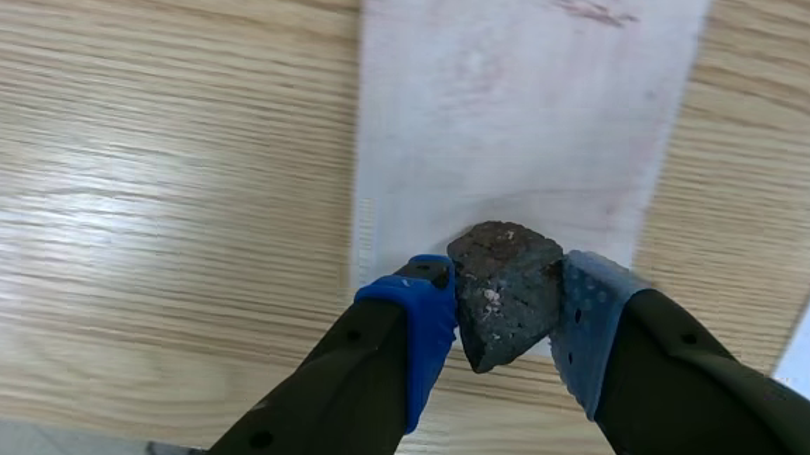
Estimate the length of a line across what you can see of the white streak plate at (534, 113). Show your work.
Physical size ≈ 6.0 cm
Edge pixels: (360, 107), (678, 107)
Size in the image = 678 - 360 = 318 px
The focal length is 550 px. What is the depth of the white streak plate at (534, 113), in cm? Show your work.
Distance = focal length · physical size / size in the image = 550 · 6.0 / 318 = 10.4 cm
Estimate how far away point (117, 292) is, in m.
0.14
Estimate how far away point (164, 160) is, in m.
0.12
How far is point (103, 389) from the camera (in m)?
0.15
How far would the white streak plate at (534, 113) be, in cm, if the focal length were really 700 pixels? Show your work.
Distance = focal length · physical size / size in the image = 700 · 6.0 / 318 = 13.2 cm
